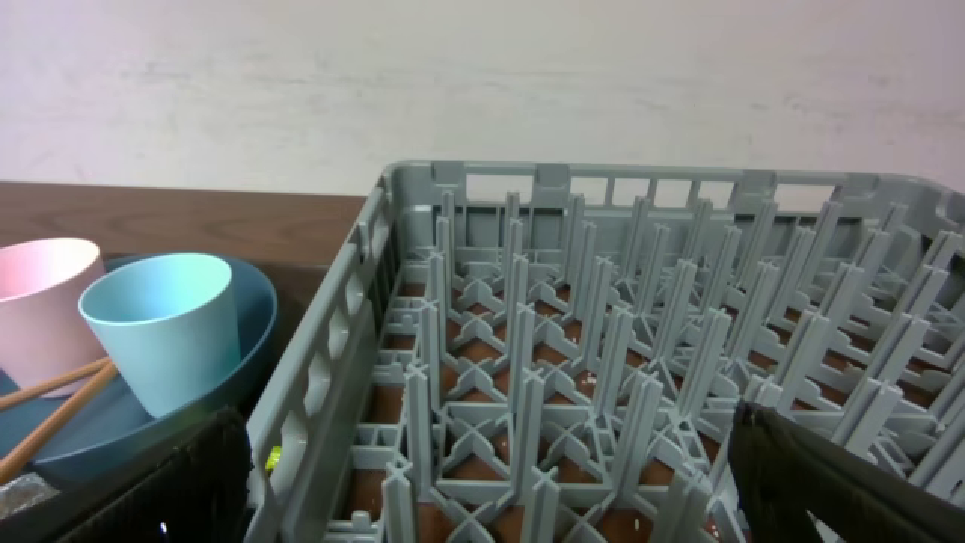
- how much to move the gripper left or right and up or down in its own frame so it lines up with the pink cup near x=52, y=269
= 27.4 cm to the left / 5.7 cm down
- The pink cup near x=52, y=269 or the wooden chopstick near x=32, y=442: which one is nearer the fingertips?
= wooden chopstick
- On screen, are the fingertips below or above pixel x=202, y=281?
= below
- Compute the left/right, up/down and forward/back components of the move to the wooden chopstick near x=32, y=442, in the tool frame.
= 21.6 cm to the left / 10.3 cm down / 10.6 cm forward
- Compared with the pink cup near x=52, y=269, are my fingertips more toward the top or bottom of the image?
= bottom
